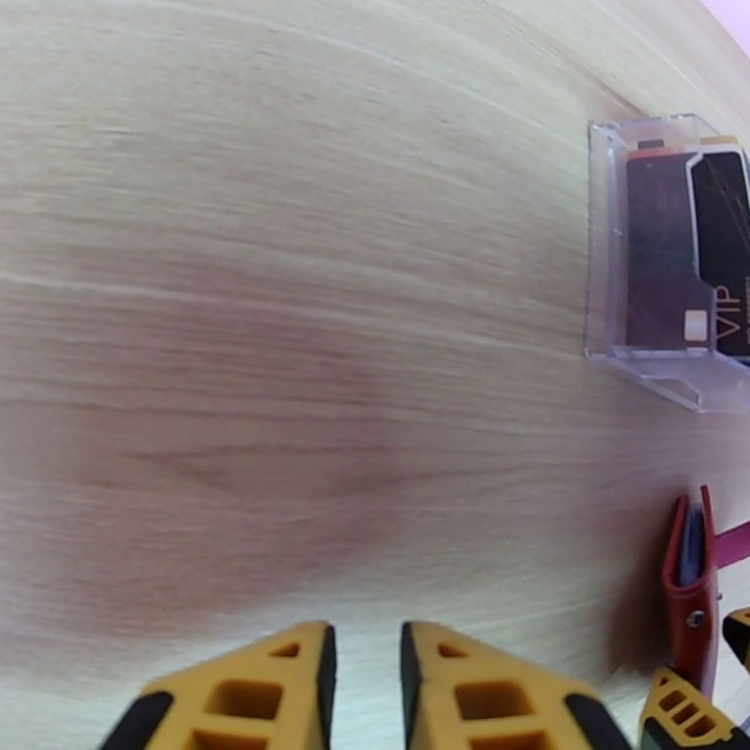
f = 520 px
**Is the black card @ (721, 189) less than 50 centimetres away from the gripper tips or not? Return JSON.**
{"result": true}

